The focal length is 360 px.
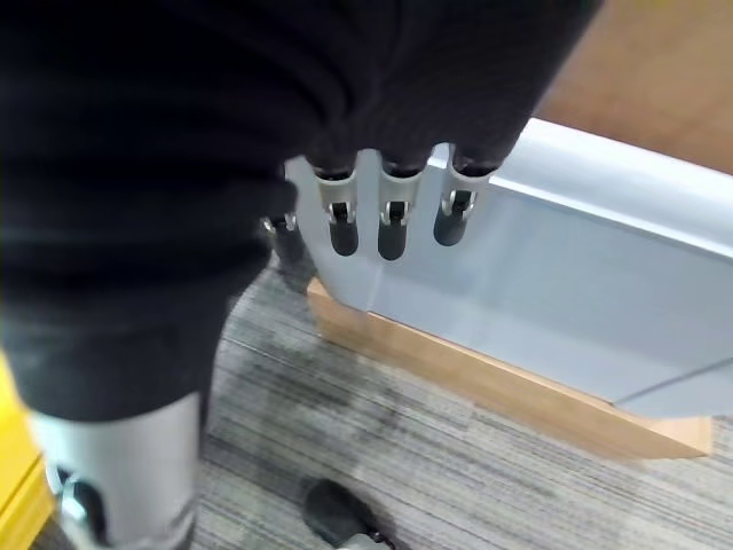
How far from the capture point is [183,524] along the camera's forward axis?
0.290ft

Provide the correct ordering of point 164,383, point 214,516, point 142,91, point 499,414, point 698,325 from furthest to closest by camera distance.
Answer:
point 499,414, point 214,516, point 698,325, point 164,383, point 142,91

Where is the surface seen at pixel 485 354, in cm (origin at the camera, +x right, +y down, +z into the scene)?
(17.0, 7.8, 45.3)

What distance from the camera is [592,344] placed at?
340mm

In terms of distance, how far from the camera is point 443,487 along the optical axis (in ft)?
1.799

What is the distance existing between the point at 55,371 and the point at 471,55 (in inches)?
3.58

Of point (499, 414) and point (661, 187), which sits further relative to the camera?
point (499, 414)

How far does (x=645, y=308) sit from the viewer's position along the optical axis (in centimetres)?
26.8

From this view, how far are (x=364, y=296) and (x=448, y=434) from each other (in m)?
0.294

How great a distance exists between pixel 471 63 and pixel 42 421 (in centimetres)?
10.4

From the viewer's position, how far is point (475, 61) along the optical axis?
0.067 meters

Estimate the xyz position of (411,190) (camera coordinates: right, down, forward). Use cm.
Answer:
(2.8, -4.5, 15.9)

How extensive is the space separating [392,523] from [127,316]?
1.915 ft

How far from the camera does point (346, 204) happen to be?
0.172m

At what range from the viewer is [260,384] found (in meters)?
0.606

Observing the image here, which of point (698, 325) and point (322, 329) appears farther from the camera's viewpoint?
point (322, 329)

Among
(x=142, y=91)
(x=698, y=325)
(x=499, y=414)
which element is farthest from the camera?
(x=499, y=414)

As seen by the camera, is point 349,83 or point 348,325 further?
point 348,325

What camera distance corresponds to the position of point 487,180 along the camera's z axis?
13.3 cm

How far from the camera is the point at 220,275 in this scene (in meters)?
0.063

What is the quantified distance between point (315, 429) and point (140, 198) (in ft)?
1.891

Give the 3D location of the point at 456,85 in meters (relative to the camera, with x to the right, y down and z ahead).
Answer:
(0.022, -0.042, 0.073)

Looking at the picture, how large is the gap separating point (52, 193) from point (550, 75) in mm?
89
